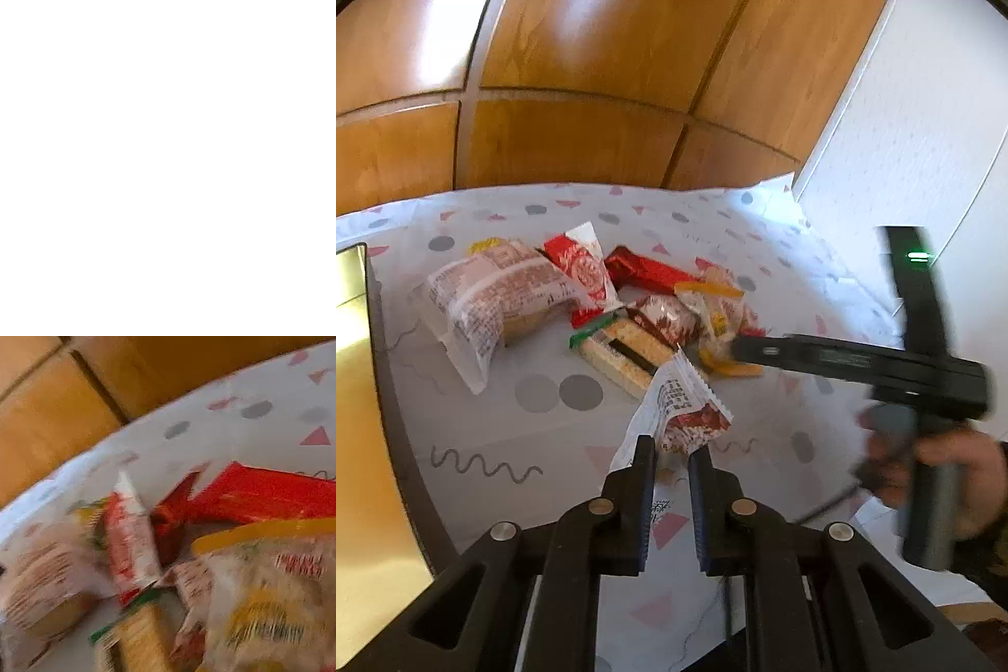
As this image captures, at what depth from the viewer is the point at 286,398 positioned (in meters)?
0.33

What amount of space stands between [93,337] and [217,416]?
240 millimetres

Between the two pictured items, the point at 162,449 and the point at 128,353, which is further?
the point at 128,353

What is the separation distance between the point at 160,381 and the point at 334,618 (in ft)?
1.43

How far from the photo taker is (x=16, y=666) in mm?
225

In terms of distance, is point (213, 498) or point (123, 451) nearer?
point (213, 498)

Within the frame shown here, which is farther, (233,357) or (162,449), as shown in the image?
(233,357)

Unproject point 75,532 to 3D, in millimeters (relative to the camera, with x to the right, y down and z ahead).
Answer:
(-71, 18, 267)

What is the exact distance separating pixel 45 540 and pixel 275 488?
0.16 m

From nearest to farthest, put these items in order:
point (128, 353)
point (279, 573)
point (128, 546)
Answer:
point (279, 573)
point (128, 546)
point (128, 353)

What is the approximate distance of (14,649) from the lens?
0.22 metres

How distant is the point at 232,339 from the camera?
436 mm

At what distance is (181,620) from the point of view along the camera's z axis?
0.647 feet

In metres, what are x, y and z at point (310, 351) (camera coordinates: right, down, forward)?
(0.157, -0.198, 0.393)

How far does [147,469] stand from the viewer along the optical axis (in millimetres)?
368

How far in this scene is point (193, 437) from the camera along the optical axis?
36.5 cm

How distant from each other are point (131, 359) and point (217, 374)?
122mm

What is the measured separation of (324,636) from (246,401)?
28.7 cm

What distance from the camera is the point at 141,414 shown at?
0.53 metres

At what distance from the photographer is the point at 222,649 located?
0.450ft

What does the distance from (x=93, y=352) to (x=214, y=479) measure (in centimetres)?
31.7

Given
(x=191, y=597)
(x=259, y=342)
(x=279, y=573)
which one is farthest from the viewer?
(x=259, y=342)

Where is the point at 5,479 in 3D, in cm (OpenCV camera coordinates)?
(-32.0, -6.4, 65.1)
